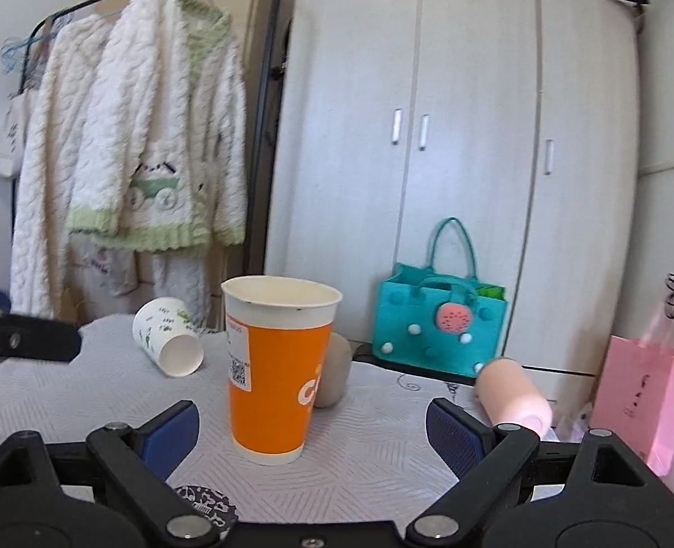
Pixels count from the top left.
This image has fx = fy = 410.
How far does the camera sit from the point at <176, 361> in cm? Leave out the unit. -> 42.1
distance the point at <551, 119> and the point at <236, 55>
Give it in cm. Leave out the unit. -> 88.6
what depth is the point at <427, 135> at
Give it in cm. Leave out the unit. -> 107.2
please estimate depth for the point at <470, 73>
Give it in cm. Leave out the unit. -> 102.7
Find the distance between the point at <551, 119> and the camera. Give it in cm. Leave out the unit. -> 101.7
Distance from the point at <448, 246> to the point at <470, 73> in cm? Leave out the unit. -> 49.4
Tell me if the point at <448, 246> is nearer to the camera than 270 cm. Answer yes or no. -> yes
